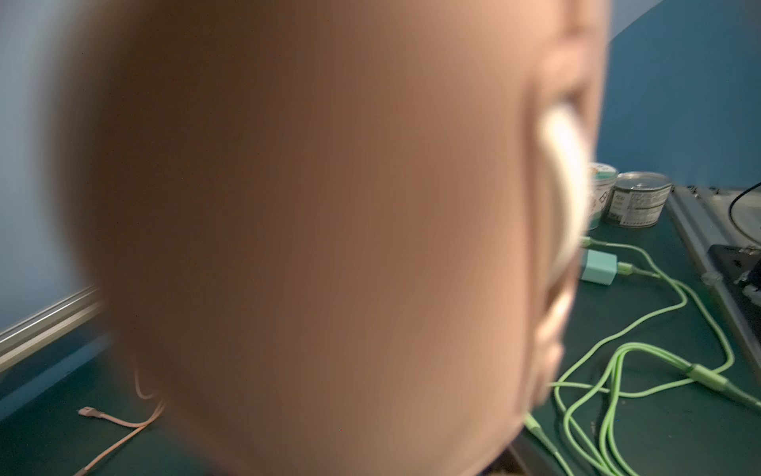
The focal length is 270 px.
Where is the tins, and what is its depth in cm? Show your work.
Position in the image: (641, 200)
Opposite edges: (626, 227), (647, 171)
Apparent span = √((647 − 626)² + (227 − 171)²) = 60 px
Real span ≈ 9.8 cm
Distance from the camera = focal length × real span ÷ apparent span = 270 × 9.8 ÷ 60 = 44.1 cm
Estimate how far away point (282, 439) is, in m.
0.105
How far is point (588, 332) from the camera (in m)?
0.301
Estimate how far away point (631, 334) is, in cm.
29.2
